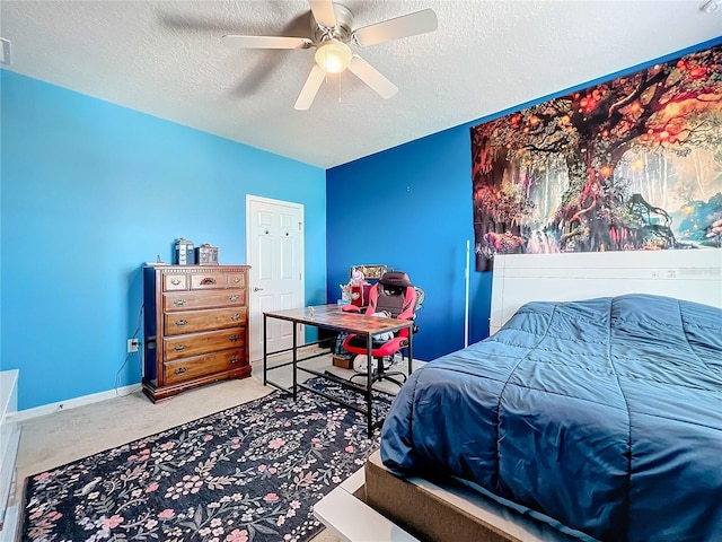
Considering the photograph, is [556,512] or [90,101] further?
[90,101]

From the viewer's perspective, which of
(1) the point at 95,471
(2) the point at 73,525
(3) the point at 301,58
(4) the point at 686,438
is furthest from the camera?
(3) the point at 301,58

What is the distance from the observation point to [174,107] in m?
2.89

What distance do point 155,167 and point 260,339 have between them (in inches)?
88.5

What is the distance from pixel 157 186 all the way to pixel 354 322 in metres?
2.50

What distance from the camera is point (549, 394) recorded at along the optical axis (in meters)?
1.07

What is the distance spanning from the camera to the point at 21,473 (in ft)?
5.74

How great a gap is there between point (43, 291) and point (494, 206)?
4118 mm

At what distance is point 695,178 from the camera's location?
216cm

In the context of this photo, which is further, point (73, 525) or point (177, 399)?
point (177, 399)

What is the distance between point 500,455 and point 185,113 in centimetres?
370

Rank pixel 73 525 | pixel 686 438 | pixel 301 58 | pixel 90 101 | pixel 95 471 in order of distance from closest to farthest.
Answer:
pixel 686 438 < pixel 73 525 < pixel 95 471 < pixel 301 58 < pixel 90 101

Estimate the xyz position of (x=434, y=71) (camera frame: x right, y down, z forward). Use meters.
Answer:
(0.58, -1.57, 2.38)

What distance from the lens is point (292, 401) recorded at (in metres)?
2.68

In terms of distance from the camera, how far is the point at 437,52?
2154mm

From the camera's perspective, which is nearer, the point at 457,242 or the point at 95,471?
the point at 95,471

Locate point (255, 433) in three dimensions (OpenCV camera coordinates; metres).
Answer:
(-0.76, 1.17, 2.19)

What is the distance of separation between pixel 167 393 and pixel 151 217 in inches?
68.0

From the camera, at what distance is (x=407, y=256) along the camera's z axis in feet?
12.5

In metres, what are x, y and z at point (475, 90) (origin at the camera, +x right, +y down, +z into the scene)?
(1.01, -1.58, 2.66)

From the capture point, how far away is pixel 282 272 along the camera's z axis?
4234 mm

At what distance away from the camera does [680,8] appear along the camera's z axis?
72.4 inches

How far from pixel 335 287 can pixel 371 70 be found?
3.21m
